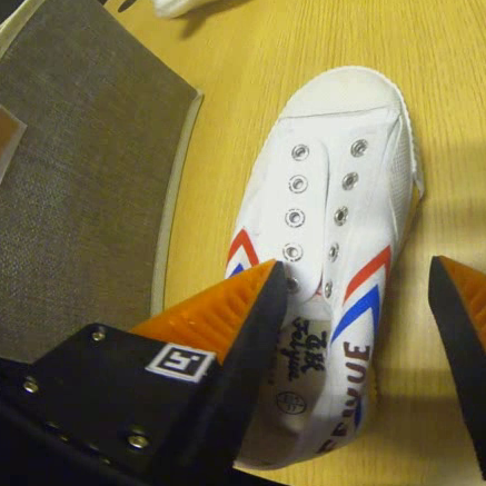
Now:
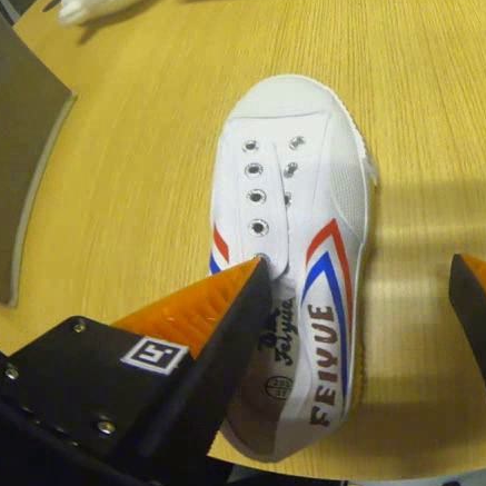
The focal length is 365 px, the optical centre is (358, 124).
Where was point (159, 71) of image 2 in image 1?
[323, 56]
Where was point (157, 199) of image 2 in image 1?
hidden
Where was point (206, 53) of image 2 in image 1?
[384, 30]
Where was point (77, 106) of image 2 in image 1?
[207, 108]
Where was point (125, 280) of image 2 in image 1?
hidden
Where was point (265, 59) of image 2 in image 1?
[471, 33]
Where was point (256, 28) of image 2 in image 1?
out of view
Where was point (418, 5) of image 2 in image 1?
out of view
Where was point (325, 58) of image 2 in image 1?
out of view
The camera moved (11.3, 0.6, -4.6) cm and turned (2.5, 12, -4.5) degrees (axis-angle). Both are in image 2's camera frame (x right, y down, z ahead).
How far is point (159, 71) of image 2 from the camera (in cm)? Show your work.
Match in image 1: (323, 56)
Lens distortion: too large to triangulate
Estimated depth ≈ 31.5 cm
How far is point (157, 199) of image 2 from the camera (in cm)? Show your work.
Match in image 1: hidden, so can't triangulate
Estimated depth ≈ 23.0 cm
